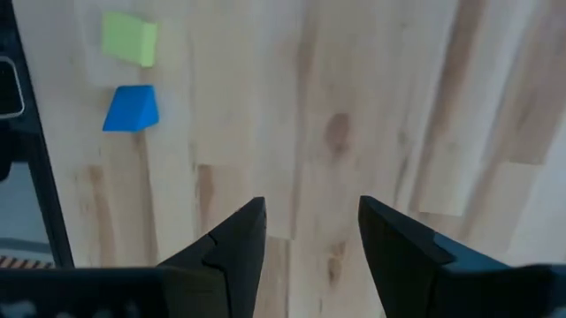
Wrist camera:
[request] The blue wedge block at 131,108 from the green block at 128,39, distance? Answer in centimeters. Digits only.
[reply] 5.1
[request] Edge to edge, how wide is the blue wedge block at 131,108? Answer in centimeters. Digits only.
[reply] 3.4
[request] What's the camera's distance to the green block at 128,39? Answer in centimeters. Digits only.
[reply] 21.2
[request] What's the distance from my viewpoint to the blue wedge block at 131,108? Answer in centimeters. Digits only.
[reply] 21.4
